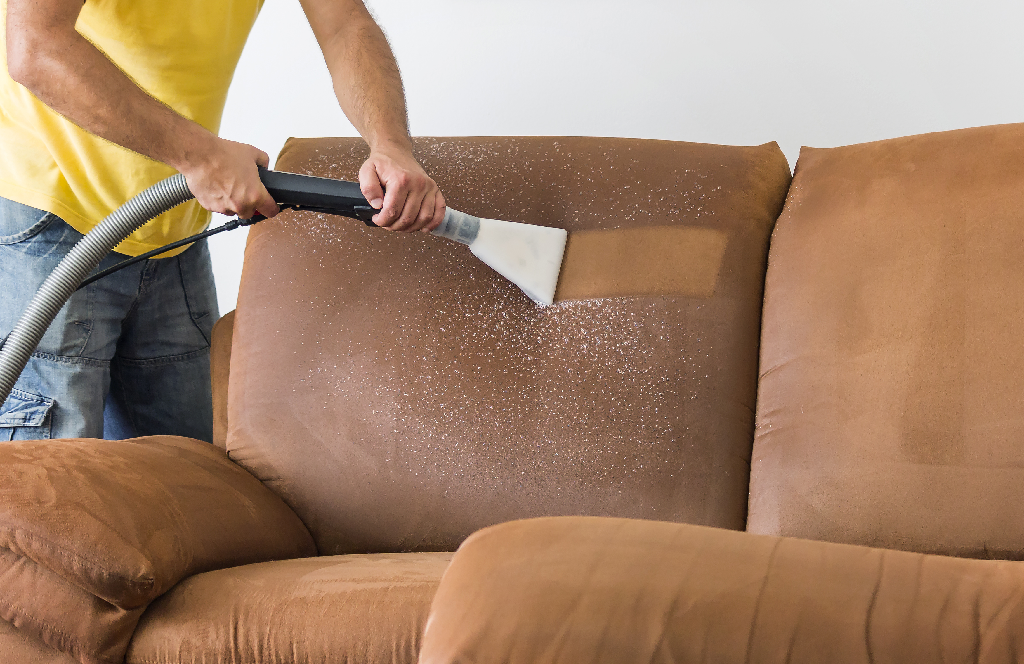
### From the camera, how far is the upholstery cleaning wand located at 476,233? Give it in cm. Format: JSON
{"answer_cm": 136}

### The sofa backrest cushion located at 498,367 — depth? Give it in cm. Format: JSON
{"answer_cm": 138}

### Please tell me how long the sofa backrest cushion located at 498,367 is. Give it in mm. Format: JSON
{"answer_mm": 701}

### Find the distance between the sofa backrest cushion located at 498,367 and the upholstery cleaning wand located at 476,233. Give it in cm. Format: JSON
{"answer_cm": 17}

